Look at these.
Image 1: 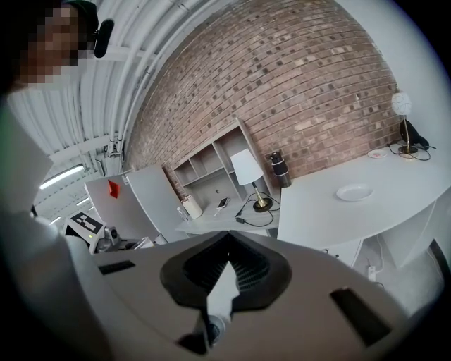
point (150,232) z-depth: 104.8 centimeters
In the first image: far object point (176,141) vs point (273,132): point (176,141)
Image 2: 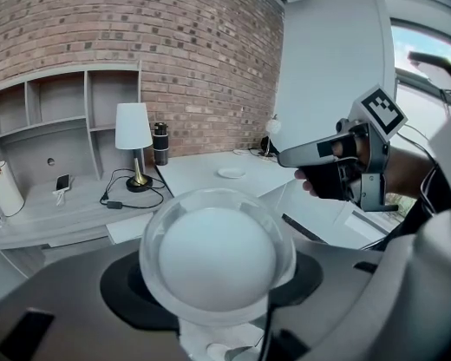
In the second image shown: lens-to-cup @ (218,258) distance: 8.1 centimeters
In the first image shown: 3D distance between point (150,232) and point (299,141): 175.3 centimeters
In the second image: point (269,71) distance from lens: 105.3 centimeters
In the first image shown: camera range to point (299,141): 64.3 centimeters
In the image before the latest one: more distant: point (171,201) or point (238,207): point (171,201)
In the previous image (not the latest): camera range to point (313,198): 45.3 centimeters
